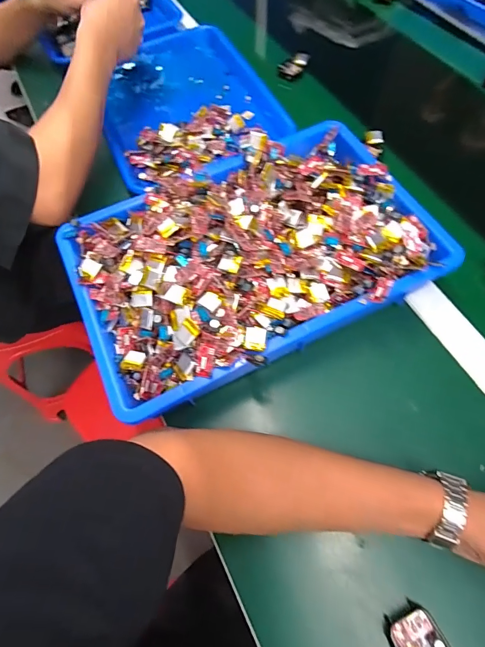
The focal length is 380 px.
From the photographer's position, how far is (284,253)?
388 millimetres

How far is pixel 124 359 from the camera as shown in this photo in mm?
364

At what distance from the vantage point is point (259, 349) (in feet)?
1.11

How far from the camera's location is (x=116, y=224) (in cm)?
42.3

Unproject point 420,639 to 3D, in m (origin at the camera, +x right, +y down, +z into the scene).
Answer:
(0.137, 0.242, 0.290)

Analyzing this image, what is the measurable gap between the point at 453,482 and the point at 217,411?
0.718 feet

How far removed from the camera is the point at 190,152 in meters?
0.52

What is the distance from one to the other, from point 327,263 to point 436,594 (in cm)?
32.0

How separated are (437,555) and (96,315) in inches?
15.50

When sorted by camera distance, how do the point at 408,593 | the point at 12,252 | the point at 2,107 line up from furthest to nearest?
the point at 2,107 → the point at 12,252 → the point at 408,593

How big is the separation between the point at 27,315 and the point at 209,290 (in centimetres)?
45.4

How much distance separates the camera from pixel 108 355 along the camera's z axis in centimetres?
35.6

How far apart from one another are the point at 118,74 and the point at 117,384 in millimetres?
534

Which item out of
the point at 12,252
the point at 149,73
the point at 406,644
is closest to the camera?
the point at 406,644

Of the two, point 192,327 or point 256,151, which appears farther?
point 256,151

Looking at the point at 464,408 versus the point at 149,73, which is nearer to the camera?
the point at 464,408

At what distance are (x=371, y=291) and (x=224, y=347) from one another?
15.1cm

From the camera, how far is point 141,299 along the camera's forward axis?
0.38 metres

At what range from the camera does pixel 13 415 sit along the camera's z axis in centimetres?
118.9

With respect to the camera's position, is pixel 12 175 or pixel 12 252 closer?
pixel 12 175

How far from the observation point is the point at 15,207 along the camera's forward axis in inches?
16.75

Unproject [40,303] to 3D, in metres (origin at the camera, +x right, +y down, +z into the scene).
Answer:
(-0.358, -0.035, 0.670)

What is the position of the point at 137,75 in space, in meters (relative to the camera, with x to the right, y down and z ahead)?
(-0.173, -0.408, 0.622)
